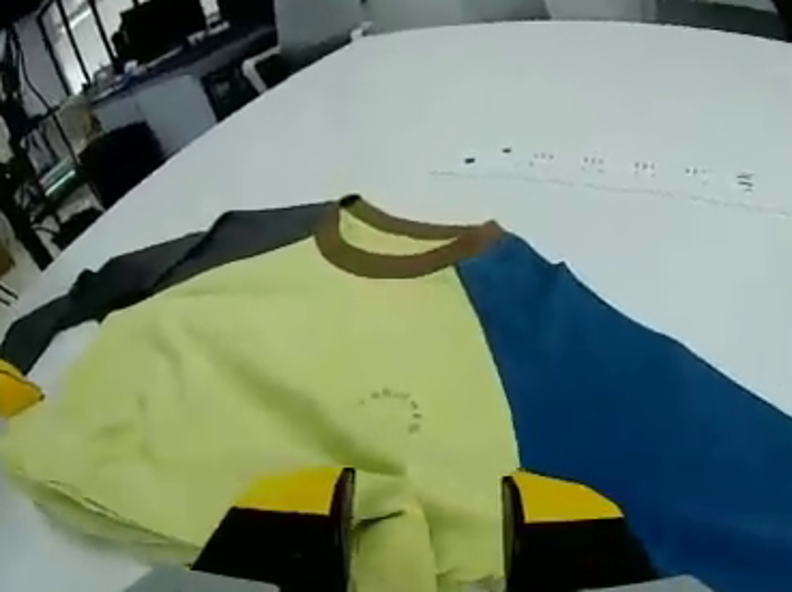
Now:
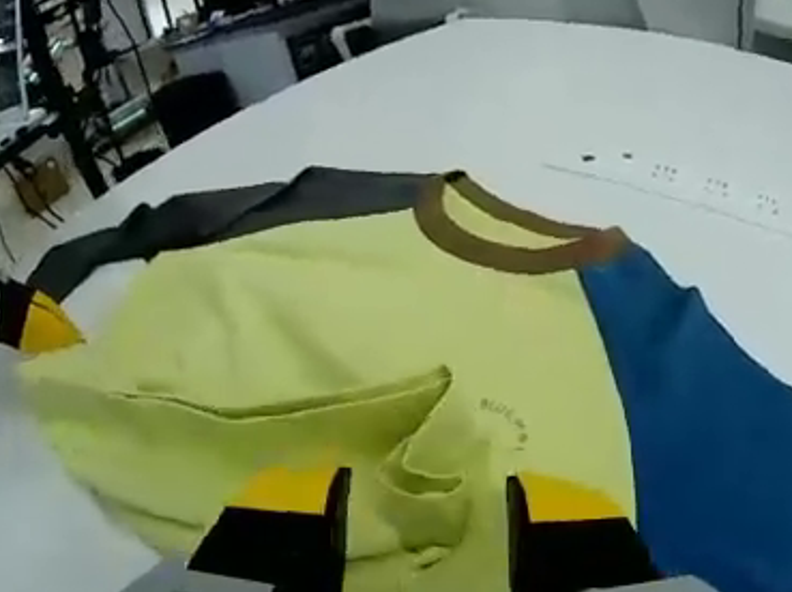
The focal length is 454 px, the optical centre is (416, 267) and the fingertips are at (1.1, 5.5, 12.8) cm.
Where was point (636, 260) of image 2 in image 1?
[508, 247]
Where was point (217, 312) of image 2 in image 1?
[165, 355]
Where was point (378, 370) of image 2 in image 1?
[302, 383]
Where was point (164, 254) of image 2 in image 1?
[113, 313]
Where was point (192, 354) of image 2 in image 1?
[148, 397]
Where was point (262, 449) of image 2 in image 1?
[222, 470]
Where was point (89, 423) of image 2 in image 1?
[73, 468]
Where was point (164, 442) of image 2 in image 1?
[136, 478]
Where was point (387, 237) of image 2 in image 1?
[295, 265]
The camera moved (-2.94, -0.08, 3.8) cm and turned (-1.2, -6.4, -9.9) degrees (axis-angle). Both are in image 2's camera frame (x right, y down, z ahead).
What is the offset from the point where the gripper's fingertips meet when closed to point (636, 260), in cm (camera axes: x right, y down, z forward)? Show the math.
In image 1: (508, 247)
Lens distortion: too large to triangulate
Estimated depth ≈ 22.5 cm
Right of the camera ≈ 11.9 cm
Down from the camera ≈ -0.4 cm
Offset = (right, down, depth) − fingertips = (11.9, -0.4, 22.5) − (1.1, 5.5, 12.8) = (10.8, -5.9, 9.7) cm
Between the fingers? no
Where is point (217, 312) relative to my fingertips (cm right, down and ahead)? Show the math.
In image 1: (165, 355)
Lens distortion: too large to triangulate
Estimated depth ≈ 24.3 cm
Right of the camera ≈ -11.5 cm
Down from the camera ≈ 2.6 cm
Offset = (right, down, depth) − fingertips = (-11.5, 2.6, 24.3) − (1.1, 5.5, 12.8) = (-12.6, -2.9, 11.5) cm
Between the fingers? no
